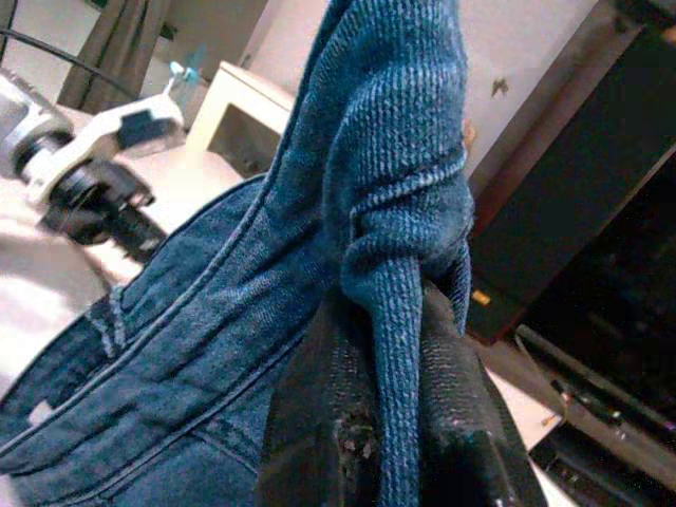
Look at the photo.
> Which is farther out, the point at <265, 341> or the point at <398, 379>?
The point at <265, 341>
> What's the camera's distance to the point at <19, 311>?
~29.8 cm
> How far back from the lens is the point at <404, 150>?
~6.9 cm
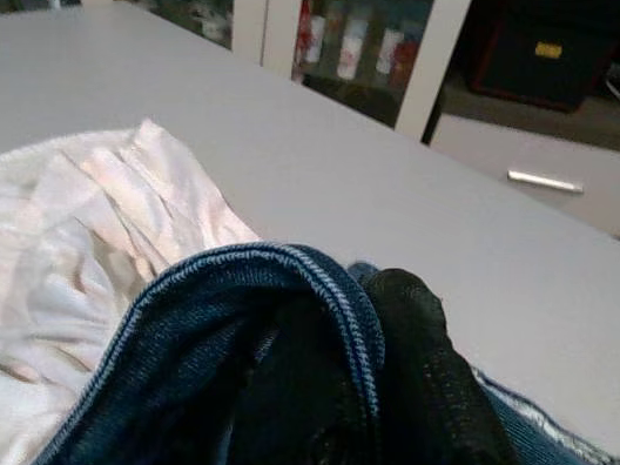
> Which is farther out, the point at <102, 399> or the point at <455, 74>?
The point at <455, 74>
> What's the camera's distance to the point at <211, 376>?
~9.5 cm
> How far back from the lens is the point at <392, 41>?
~94.0 cm
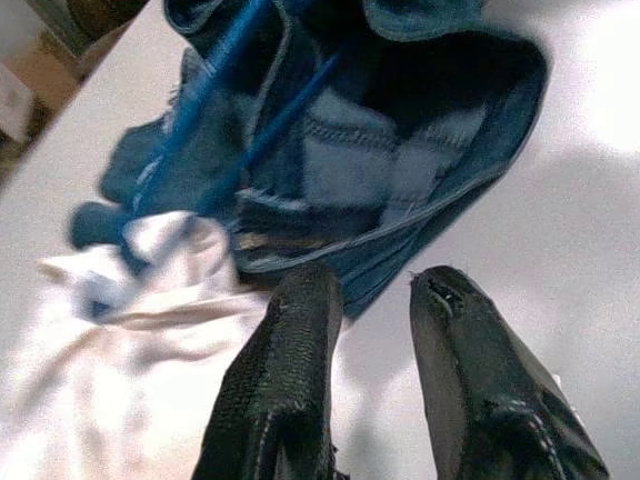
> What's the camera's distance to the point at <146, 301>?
~19.8 cm
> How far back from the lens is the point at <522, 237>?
~19.6 cm
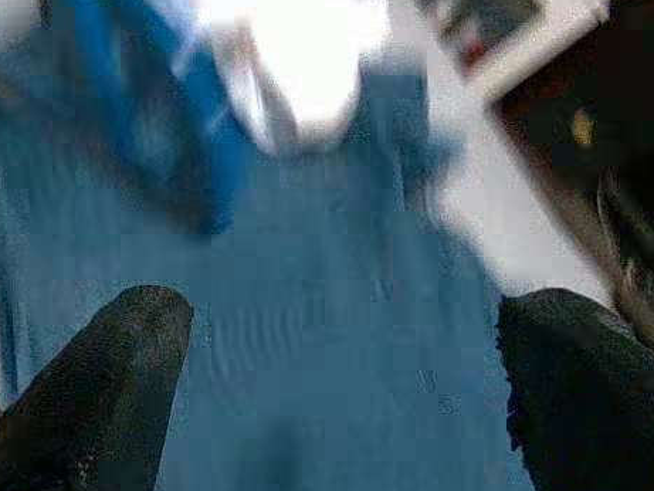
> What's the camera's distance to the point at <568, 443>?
~8.1 cm
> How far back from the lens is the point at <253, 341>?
~25.3 cm
